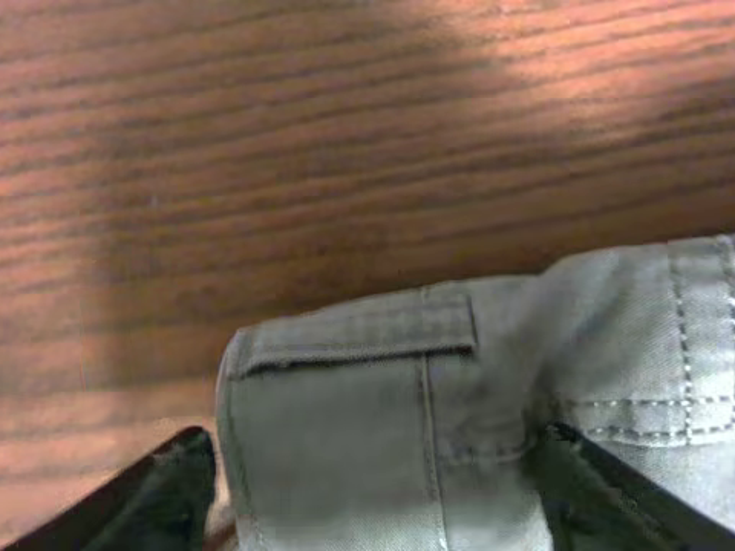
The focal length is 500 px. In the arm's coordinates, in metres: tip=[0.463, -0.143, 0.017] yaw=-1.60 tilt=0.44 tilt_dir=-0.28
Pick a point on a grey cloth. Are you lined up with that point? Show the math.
Grey cloth: pixel (677, 345)
Going straight down, the gripper lands at: (372, 451)
Gap right in the image ~ 0.057 m
Gap up in the image ~ 0.021 m
Image right, in the arm's axes = (cos(yaw), sin(yaw)) = (cos(-1.60), sin(-1.60)) = (-0.029, -1.000)
Image up, in the arm's axes = (-sin(yaw), cos(yaw)) = (1.000, -0.029)
Move = gap right * image right + gap up * image up = 0.057 * (-0.029, -1.000) + 0.021 * (1.000, -0.029) = (0.019, -0.058) m
New position = tip + move = (0.463, -0.143) + (0.019, -0.058) = (0.482, -0.201) m
Distance to move = sqrt(0.019**2 + (-0.058)**2) = 0.061 m
Lined up (within 0.02 m)? 0.061 >= 0.02, so no
